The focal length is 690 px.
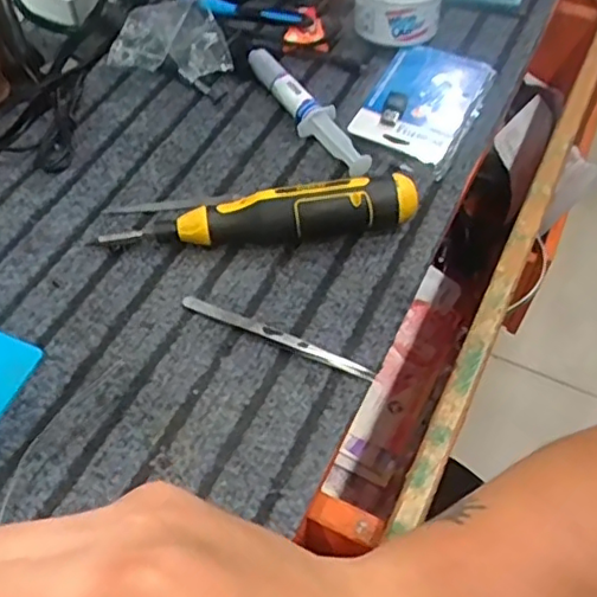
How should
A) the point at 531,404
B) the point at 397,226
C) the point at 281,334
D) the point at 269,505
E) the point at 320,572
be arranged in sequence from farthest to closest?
the point at 531,404, the point at 397,226, the point at 281,334, the point at 269,505, the point at 320,572

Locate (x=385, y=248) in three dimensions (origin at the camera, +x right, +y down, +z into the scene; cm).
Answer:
(6.1, -3.6, 49.0)

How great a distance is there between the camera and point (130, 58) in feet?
1.887

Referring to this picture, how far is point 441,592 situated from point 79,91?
0.490 meters

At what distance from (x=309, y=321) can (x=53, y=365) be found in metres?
0.164

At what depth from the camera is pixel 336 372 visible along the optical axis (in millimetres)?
431

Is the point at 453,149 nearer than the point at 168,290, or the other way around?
the point at 168,290

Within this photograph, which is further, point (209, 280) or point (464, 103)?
point (464, 103)

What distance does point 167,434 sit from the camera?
0.407 metres

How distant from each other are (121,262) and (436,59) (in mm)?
321

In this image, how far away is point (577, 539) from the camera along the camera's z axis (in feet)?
0.802

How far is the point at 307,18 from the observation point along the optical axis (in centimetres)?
61.0

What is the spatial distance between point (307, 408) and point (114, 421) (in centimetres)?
11.5

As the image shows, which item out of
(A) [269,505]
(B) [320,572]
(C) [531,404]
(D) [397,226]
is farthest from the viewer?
(C) [531,404]

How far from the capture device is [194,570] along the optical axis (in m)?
0.152

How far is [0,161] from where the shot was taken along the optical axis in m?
0.532

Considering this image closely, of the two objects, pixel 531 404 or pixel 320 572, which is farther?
pixel 531 404

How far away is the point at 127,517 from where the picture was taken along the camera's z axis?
167 millimetres

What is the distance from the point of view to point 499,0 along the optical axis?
2.136 ft

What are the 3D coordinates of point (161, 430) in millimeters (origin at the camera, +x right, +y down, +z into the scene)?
(-81, 78, 409)

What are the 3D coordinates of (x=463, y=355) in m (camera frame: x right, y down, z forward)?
(0.106, 0.037, 0.444)

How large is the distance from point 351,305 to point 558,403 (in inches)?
37.70

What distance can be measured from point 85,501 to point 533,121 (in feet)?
1.820
